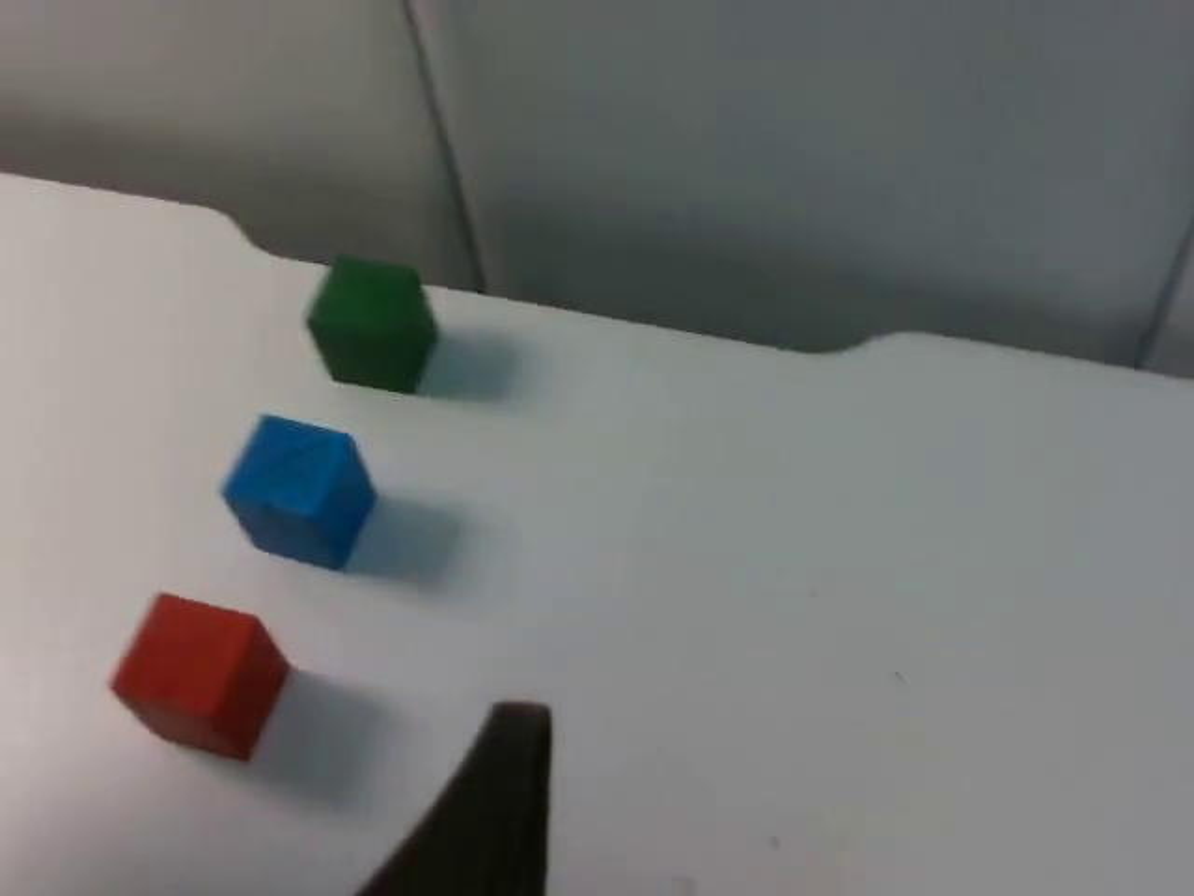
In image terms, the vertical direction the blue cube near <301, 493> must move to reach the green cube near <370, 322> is up.
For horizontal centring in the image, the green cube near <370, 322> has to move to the right.
